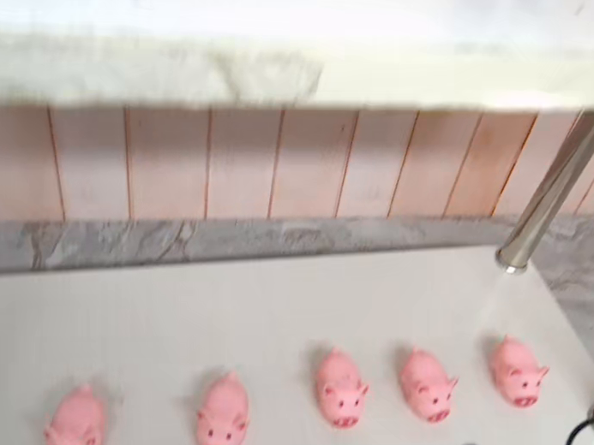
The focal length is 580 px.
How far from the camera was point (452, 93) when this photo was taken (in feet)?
0.499

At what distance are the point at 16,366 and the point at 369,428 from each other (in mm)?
237

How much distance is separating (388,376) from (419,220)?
27.1 centimetres

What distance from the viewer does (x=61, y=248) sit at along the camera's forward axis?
540 mm

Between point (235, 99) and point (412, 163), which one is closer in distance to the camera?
point (235, 99)

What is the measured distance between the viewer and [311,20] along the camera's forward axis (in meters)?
0.136

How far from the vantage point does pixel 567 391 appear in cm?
42.3

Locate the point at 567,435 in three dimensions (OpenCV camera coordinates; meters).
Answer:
(0.193, 0.144, 0.397)

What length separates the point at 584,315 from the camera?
1.874 feet

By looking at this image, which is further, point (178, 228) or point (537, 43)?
point (178, 228)

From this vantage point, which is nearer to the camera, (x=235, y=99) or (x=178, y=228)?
(x=235, y=99)

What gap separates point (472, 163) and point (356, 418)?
1.180 ft

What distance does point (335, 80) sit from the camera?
0.141m

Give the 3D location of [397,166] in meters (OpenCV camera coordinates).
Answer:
(0.107, -0.052, 0.622)

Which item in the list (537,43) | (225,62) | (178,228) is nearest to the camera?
(225,62)

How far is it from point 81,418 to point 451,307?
28.9cm

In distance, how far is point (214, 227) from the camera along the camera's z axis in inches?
23.26

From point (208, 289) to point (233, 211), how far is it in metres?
0.183

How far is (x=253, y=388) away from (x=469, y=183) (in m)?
0.381

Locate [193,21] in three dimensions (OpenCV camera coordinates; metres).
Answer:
(-0.022, -0.039, 0.127)

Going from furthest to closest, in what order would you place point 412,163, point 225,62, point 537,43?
point 412,163 → point 537,43 → point 225,62

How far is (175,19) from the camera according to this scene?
0.127 m

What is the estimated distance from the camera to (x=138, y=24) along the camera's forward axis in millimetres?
124
